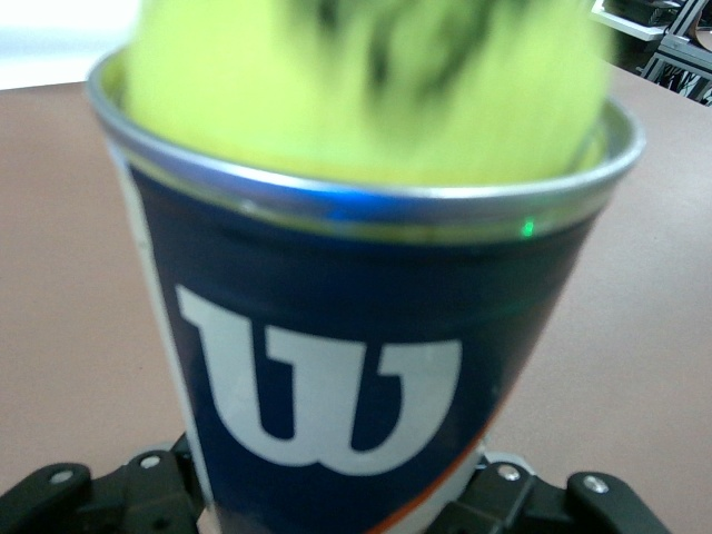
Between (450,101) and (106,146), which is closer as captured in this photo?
(450,101)

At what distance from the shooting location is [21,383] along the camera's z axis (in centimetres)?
22.9

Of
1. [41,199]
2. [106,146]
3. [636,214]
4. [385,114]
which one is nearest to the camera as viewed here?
[385,114]

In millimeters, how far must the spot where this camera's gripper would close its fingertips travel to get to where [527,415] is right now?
159

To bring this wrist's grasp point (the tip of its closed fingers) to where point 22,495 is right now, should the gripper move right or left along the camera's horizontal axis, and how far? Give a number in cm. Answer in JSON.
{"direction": "left", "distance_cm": 6.5}

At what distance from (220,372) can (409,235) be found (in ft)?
0.148

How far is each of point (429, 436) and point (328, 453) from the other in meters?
0.021

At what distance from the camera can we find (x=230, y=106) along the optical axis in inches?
3.57

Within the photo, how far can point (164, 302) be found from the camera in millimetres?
83

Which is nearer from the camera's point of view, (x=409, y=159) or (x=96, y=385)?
(x=409, y=159)

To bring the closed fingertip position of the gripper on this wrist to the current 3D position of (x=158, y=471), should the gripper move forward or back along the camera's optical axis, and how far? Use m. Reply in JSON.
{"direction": "back", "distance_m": 0.056}

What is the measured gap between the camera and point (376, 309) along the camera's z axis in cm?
7.3

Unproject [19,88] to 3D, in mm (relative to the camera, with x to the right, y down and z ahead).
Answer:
(-347, -187, 437)

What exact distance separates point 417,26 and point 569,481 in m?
0.114

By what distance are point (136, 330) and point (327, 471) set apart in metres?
0.218

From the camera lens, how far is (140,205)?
0.074m

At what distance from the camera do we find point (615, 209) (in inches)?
18.85

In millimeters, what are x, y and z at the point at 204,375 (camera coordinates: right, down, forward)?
(-31, 21, 86)

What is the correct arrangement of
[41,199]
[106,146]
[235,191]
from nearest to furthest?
1. [235,191]
2. [41,199]
3. [106,146]

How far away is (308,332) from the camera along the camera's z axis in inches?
2.93

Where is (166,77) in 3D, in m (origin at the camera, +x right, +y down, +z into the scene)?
(-0.042, -0.042, 0.093)

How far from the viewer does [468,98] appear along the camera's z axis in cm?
9.8

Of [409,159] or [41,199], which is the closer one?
[409,159]

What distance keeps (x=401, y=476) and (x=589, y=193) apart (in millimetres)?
86

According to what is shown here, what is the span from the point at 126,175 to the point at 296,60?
41 millimetres

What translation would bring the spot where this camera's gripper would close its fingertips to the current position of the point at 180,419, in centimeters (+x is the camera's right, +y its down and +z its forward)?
(-8.6, 1.7, 6.6)

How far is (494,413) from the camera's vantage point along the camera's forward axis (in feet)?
0.369
